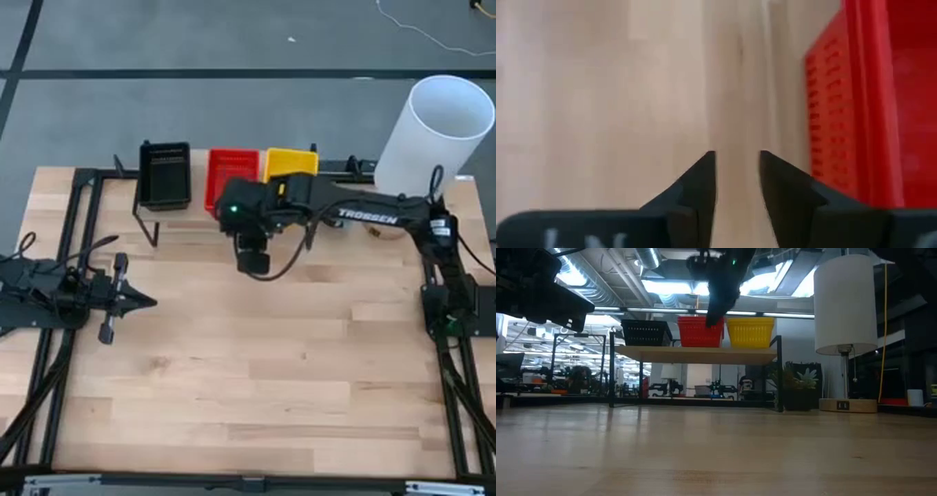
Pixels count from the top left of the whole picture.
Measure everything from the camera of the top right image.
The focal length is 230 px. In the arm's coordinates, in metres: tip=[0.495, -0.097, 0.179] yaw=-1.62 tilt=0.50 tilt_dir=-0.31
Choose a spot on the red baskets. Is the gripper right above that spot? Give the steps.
Red baskets: pixel (860, 103)
Where the gripper would land: (705, 155)
Error right in the picture ≈ 0.075 m
Error up in the picture ≈ 0.033 m
Picture right, in the arm's axes = (cos(yaw), sin(yaw)) = (cos(-1.62), sin(-1.62)) = (-0.049, -0.999)
Picture up, in the arm's axes = (-sin(yaw), cos(yaw)) = (0.999, -0.049)
Move = error right × picture right + error up × picture up = 0.075 × (-0.049, -0.999) + 0.033 × (0.999, -0.049) = (0.029, -0.077) m
Goal = tip + move = (0.495, -0.097) + (0.029, -0.077) = (0.524, -0.174) m
Distance to move = √(0.029² + (-0.077)²) = 0.082 m
Lined up (within 0.02 m)? 0.082 ≥ 0.02, so no
